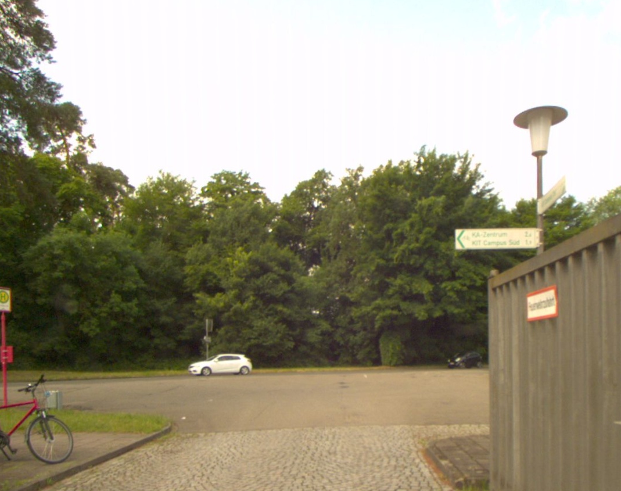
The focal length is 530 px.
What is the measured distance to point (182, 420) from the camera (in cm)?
1357

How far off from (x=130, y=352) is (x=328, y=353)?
18.1 m

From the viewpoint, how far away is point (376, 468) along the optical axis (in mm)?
7123

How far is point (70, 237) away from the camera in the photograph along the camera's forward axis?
123 ft

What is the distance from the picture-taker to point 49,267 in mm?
39557

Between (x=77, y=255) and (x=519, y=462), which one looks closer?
(x=519, y=462)

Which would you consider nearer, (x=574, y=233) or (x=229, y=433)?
(x=229, y=433)

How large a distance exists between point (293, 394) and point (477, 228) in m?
29.9

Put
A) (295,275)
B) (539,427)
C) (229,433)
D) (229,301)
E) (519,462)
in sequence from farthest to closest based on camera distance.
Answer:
(295,275) → (229,301) → (229,433) → (519,462) → (539,427)

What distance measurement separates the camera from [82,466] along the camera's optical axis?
25.1 feet

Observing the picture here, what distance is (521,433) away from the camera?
12.8 ft

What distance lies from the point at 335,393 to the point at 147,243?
1472 inches

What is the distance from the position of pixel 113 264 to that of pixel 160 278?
8.03 meters

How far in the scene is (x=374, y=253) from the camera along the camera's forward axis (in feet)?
150

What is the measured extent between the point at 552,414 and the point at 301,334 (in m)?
53.1

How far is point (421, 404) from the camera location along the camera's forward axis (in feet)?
49.9

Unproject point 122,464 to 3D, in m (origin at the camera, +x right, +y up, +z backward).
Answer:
(-3.12, -3.57, -8.30)

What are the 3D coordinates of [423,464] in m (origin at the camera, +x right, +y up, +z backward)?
(1.63, -3.11, -7.11)

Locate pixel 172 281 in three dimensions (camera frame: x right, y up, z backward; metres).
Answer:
(-12.47, -3.36, -48.70)

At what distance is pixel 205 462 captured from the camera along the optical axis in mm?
8233

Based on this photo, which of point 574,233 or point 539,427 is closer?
point 539,427

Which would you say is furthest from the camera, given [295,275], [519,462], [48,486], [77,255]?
[295,275]

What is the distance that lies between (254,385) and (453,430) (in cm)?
1512
